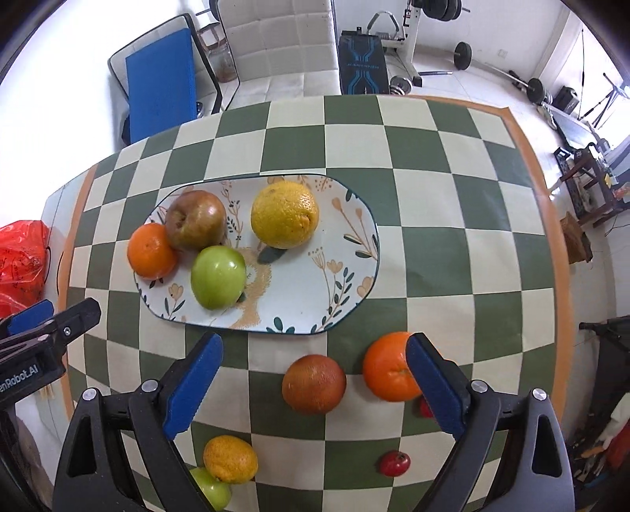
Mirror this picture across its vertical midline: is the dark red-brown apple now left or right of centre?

Right.

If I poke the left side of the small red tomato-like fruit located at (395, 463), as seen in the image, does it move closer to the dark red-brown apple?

No.

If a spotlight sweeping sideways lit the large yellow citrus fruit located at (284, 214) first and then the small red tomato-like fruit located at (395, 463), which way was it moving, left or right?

Right.

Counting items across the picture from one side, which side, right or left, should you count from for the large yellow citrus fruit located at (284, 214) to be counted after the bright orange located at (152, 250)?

Left.

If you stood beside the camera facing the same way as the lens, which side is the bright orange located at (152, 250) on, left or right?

Left.

